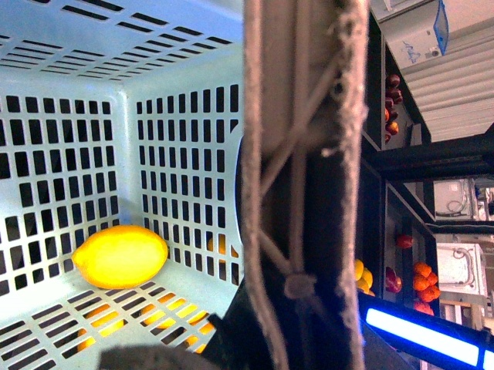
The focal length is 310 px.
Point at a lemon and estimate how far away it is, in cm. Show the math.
Pixel: (122, 256)
Edges: (108, 229), (136, 285)
Span in the image = sqrt((136 - 108)^2 + (285 - 229)^2) = 63 px
Real span: about 6.3 cm
Depth = focal length * real span / span in the image = 310 * 6.3 / 63 = 31.0 cm
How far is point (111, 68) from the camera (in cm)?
25.7
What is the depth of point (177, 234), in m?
0.326
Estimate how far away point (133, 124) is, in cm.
32.6
